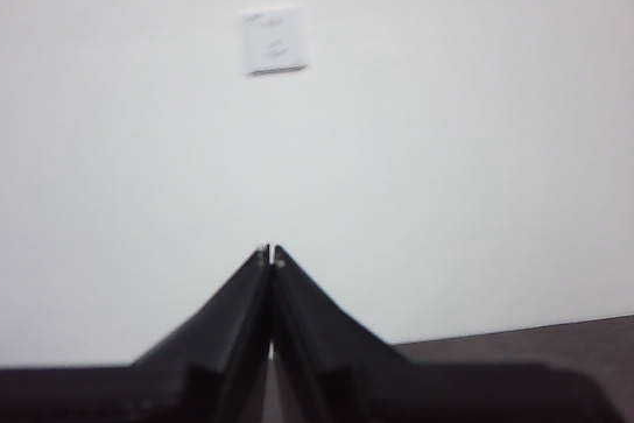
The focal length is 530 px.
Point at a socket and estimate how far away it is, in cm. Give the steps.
Location: (275, 39)
Endpoints: (268, 9), (276, 72)
Size in the image = sqrt((276 - 268)^2 + (72 - 9)^2) = 64 px
True size: about 10.2 cm
Depth = focal length * true size / size in the image = 530 * 10.2 / 64 = 84.5 cm
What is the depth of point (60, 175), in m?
0.827
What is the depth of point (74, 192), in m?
0.828
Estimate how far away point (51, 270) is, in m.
0.828
